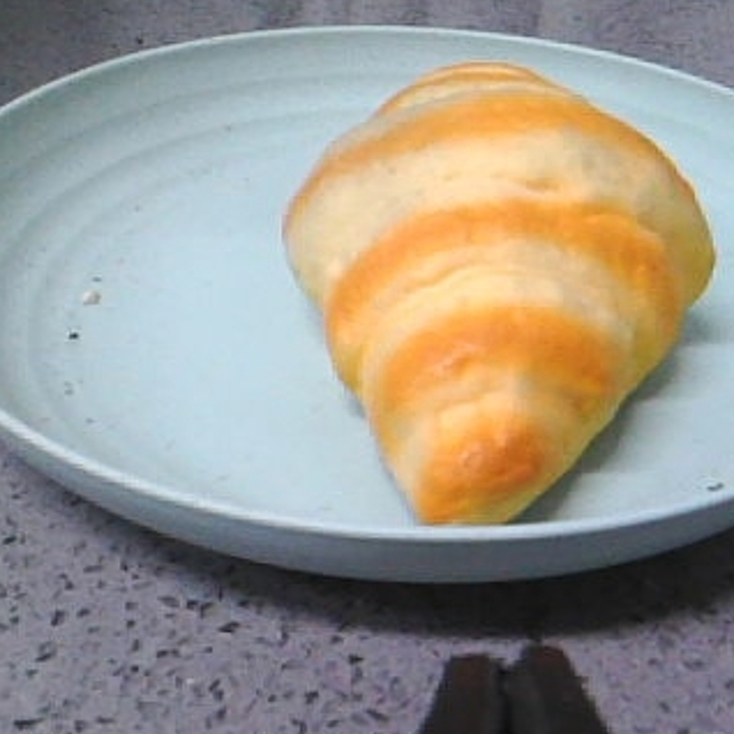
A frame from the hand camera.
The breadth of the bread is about 7.4 centimetres.
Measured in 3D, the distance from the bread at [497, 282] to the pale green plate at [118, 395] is 7.8 centimetres.
